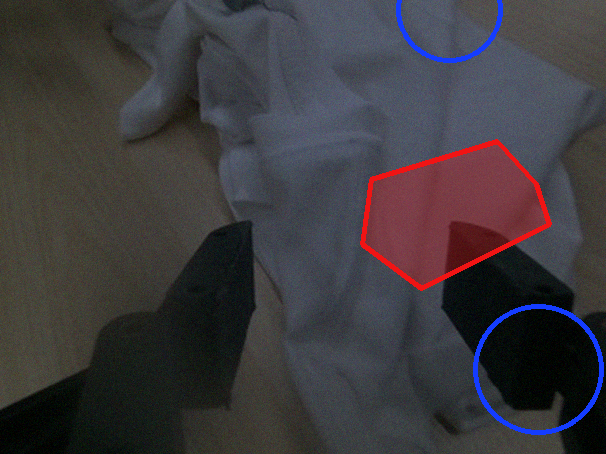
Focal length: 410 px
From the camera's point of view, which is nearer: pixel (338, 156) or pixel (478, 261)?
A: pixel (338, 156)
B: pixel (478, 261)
B
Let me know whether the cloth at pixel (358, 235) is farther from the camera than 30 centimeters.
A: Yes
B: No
B
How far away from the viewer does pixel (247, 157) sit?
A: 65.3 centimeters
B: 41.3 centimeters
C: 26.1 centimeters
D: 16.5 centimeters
D
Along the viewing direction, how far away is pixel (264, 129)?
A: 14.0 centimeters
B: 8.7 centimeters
A
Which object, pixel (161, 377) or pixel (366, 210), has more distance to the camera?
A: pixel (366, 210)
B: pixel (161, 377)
A
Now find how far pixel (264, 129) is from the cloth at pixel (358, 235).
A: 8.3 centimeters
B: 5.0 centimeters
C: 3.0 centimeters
B
